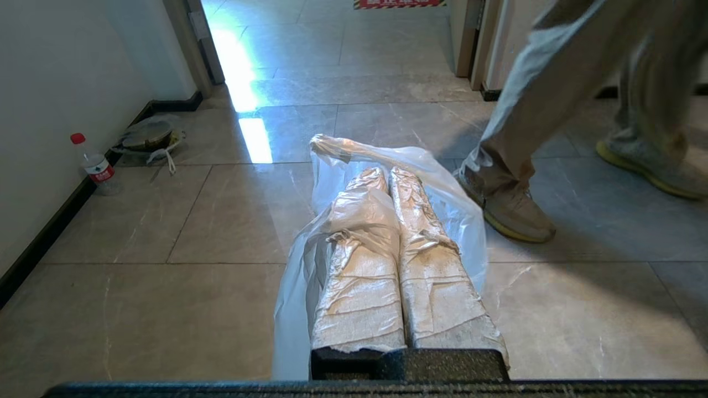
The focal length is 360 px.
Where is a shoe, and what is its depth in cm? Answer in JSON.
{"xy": [633, 155], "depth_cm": 106.5}
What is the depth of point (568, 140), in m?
1.228
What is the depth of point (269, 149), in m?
1.283
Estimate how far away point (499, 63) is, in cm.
134.3
